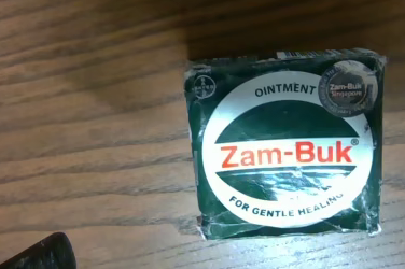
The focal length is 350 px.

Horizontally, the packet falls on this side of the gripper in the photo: right
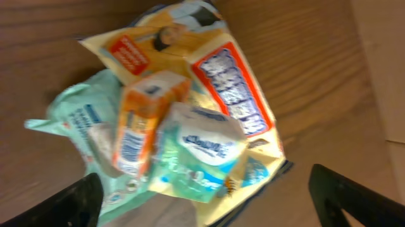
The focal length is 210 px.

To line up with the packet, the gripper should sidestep left.
